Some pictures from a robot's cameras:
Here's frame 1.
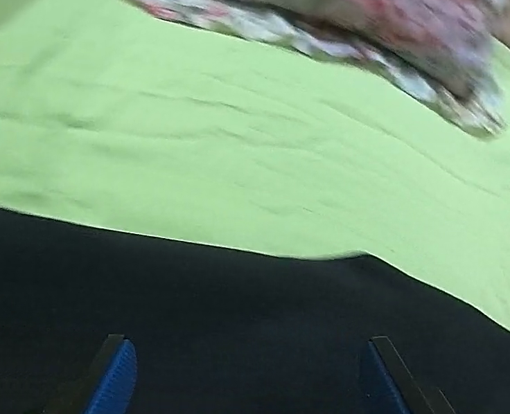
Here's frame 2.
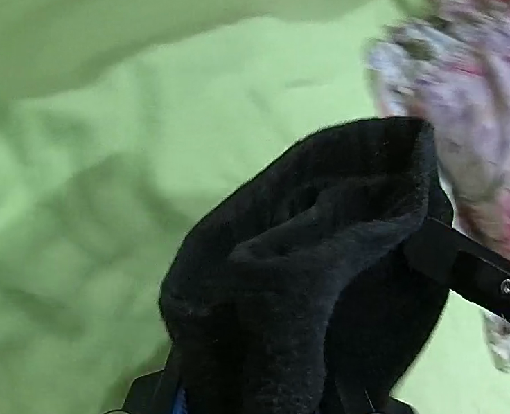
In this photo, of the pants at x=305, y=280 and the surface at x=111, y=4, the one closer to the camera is the pants at x=305, y=280.
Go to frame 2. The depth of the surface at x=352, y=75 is 34.5cm.
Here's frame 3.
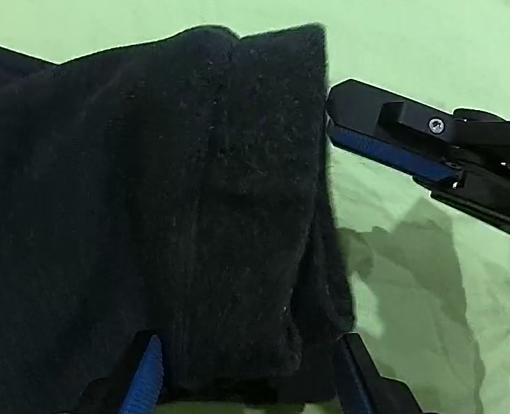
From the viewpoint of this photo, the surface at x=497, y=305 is 28.5cm away.
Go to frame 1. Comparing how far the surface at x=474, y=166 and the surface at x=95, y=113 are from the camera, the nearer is the surface at x=95, y=113.
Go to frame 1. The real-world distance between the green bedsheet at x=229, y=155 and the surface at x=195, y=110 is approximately 4.1cm.
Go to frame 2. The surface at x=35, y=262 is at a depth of 14.3cm.
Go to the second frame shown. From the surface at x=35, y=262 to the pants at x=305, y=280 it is 10.9cm.
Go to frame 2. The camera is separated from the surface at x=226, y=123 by 22.8cm.
